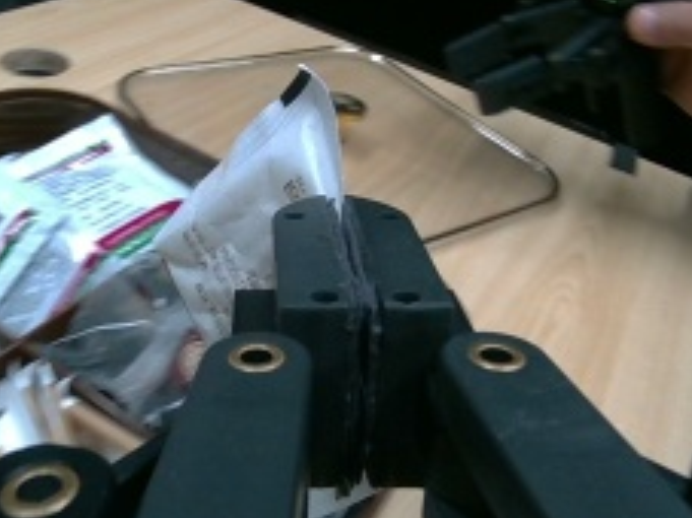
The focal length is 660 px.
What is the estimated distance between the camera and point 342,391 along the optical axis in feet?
0.279

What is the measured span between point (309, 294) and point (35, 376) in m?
0.153

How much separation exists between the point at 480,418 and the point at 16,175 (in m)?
0.268

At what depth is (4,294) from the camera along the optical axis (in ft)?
0.816

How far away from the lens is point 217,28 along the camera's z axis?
58.8cm

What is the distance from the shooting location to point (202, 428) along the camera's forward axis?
64 millimetres

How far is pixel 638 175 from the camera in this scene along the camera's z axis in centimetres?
53.9

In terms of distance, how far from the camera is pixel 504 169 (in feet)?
1.637

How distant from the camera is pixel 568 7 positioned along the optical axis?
0.429 meters

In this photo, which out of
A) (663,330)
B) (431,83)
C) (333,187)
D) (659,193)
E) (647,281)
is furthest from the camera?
(431,83)

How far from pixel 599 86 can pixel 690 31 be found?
52mm

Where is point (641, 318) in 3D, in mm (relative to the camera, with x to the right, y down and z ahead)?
(168, 34, 393)

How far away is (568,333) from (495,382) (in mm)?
313

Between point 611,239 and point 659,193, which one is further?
point 659,193

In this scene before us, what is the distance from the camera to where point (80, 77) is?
468 millimetres

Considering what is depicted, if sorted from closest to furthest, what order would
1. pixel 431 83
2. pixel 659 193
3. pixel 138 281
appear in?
1. pixel 138 281
2. pixel 659 193
3. pixel 431 83

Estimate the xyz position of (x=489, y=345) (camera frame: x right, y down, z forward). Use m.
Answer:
(0.017, 0.010, 0.081)

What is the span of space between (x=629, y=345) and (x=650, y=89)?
16.4cm

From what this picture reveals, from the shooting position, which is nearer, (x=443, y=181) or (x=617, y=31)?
(x=617, y=31)

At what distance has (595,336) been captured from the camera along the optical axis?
370mm

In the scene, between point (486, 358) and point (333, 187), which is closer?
point (486, 358)

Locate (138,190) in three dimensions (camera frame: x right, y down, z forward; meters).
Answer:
(-0.095, -0.031, 0.297)

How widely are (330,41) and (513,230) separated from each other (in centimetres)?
28.6
